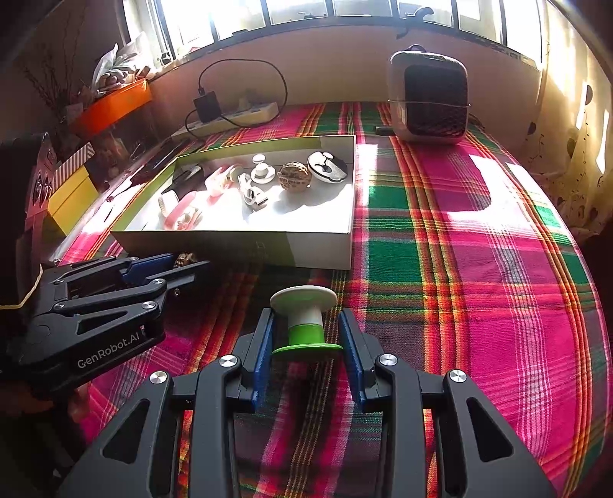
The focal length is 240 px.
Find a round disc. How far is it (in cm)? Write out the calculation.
Location: (294, 298)
Endpoints: (270, 302), (336, 297)
Span in the image = √((336 - 270)² + (302 - 297)²) = 66 px
True span ≈ 3.2 cm
Depth = focal length × true span / span in the image = 240 × 3.2 / 66 = 11.6 cm
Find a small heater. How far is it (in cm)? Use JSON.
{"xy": [426, 85], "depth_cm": 20.3}
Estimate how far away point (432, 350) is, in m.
0.11
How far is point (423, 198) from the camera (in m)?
0.20
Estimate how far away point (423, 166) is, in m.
0.23
